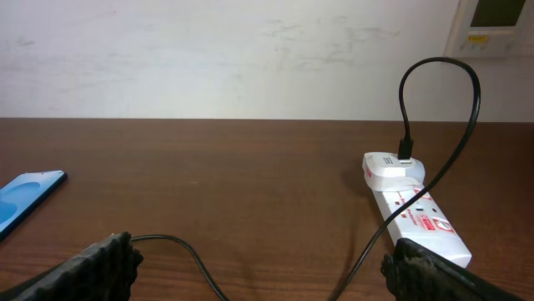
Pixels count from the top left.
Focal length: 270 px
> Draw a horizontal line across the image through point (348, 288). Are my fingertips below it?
no
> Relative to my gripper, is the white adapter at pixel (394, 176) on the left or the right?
right
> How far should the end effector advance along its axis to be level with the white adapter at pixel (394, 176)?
8.8 inches
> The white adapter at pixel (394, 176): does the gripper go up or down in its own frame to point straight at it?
down
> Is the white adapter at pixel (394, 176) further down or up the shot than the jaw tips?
up
